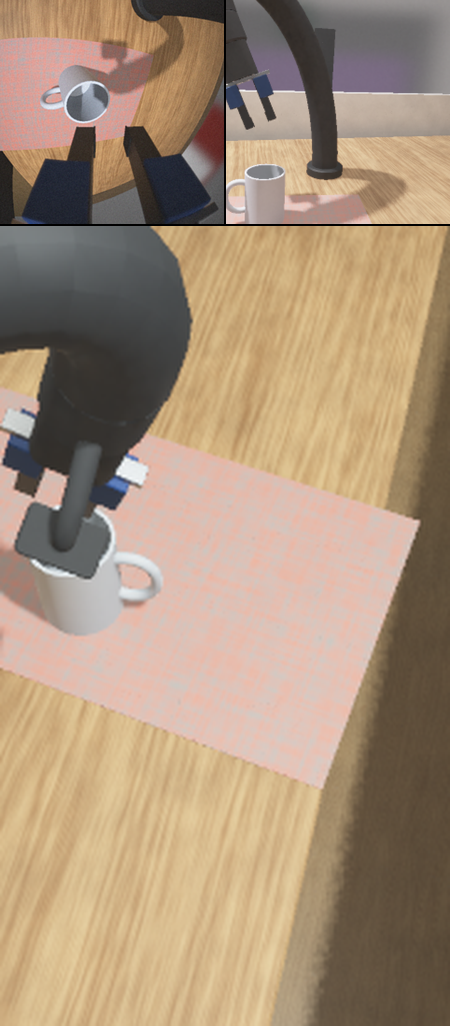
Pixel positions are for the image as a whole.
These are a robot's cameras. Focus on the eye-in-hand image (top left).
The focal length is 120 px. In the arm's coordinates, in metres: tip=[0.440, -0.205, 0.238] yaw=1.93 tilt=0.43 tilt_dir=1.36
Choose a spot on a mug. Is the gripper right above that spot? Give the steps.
Mug: at (82, 98)
Going straight down, the gripper lands at: (72, 73)
Error right in the image: about 0.014 m
Error up in the image: about -0.048 m
Image right, in the arm's axes = (cos(yaw), sin(yaw)) = (cos(1.93), sin(1.93)) = (-0.352, 0.936)
Image up, in the arm's axes = (-sin(yaw), cos(yaw)) = (-0.936, -0.352)
Move = error right * image right + error up * image up = 0.014 * (-0.352, 0.936) + (-0.048) * (-0.936, -0.352) = (0.040, 0.030) m
Target = tip + move = (0.440, -0.205) + (0.040, 0.030) = (0.480, -0.175) m
Length of the move = sqrt(0.040^2 + 0.030^2) = 0.050 m
Lined up (within 0.02 m)? 0.050 >= 0.02, so no
